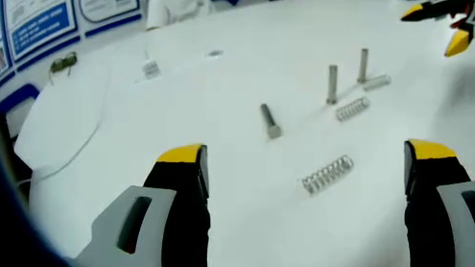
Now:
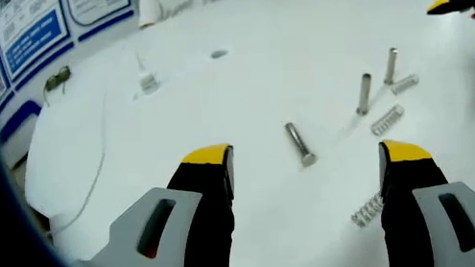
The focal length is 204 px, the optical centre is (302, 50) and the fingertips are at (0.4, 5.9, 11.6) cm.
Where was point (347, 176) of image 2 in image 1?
[307, 148]
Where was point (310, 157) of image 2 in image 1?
[276, 129]
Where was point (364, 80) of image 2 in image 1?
[331, 72]
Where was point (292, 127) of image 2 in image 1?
[265, 108]
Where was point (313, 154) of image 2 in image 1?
[279, 128]
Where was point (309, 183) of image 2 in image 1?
[272, 152]
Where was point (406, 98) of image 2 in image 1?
[375, 93]
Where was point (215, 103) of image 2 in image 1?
[205, 89]
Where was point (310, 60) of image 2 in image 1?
[293, 61]
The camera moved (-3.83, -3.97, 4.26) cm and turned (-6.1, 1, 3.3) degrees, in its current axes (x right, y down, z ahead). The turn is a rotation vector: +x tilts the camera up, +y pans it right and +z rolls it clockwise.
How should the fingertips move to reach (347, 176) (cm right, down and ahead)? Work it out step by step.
Match in image 1: (307, 148)
Lens distortion: too large to triangulate
Estimated depth ≈ 17.3 cm
Right of the camera ≈ 4.6 cm
Down from the camera ≈ 12.6 cm
From the fingertips = (right, down, depth) - fingertips = (4.6, 12.6, 17.3) - (0.4, 5.9, 11.6) = (4.2, 6.7, 5.7) cm
Is that point where the fingertips would close? no
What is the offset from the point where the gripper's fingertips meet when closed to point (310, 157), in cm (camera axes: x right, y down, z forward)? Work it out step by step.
Match in image 1: (276, 129)
Lens distortion: too large to triangulate
Estimated depth ≈ 18.5 cm
Right of the camera ≈ 0.8 cm
Down from the camera ≈ 10.7 cm
From the fingertips = (right, down, depth) - fingertips = (0.8, 10.7, 18.5) - (0.4, 5.9, 11.6) = (0.4, 4.8, 6.9) cm
Is that point where the fingertips would close? no
